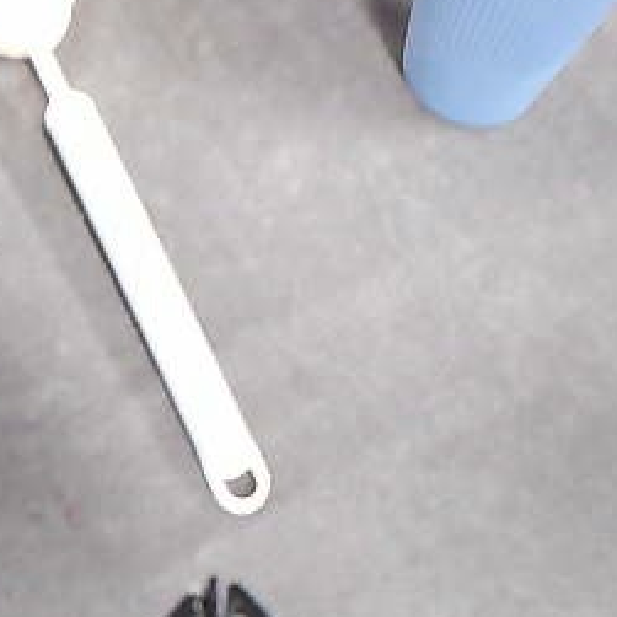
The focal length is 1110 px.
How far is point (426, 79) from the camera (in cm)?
43.9
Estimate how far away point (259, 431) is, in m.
0.383
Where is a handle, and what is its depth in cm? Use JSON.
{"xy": [234, 468], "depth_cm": 37.4}
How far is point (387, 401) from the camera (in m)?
0.394
